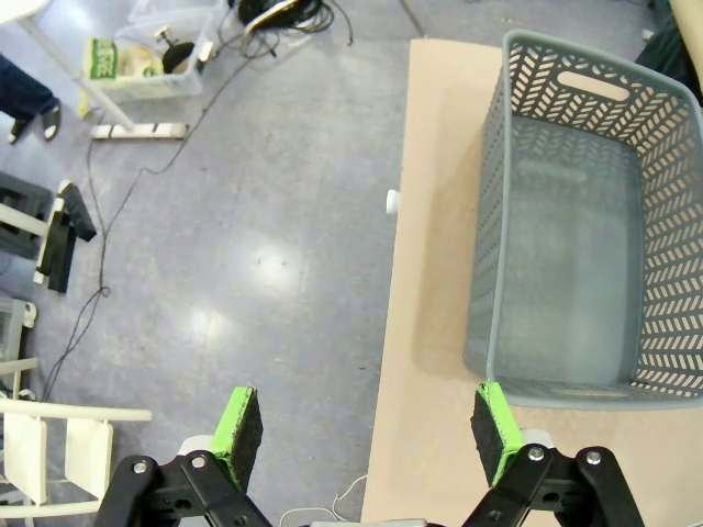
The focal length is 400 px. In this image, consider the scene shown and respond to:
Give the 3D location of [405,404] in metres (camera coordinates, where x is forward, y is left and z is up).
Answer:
(0.358, -0.050, -0.132)

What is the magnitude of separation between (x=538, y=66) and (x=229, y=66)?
1.49m

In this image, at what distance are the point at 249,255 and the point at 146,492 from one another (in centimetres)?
125.8

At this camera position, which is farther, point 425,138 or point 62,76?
point 62,76

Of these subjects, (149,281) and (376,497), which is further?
(149,281)

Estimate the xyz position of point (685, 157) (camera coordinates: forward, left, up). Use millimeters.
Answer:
(287, -334, 108)

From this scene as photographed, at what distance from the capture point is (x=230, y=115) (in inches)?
55.65

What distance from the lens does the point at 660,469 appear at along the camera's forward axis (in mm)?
315

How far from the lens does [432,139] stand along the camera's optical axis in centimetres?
40.3

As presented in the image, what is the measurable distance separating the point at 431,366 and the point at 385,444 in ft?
0.29

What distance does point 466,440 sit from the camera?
34.7cm

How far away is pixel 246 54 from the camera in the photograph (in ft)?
4.83

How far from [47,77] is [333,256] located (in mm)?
2053

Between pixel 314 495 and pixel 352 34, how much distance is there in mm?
1722

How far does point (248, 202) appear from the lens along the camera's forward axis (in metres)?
1.33

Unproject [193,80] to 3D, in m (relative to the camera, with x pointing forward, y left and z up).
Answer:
(1.370, 0.626, 0.726)

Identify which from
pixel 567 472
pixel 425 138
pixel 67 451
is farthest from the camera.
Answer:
pixel 67 451

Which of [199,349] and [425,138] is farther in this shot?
[199,349]

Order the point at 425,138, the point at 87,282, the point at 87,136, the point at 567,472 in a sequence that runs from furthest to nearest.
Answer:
the point at 87,136
the point at 87,282
the point at 425,138
the point at 567,472

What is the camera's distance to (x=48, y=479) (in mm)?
1234

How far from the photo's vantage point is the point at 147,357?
1.26 metres

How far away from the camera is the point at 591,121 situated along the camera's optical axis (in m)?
0.37

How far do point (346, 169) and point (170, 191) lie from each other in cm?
66.4
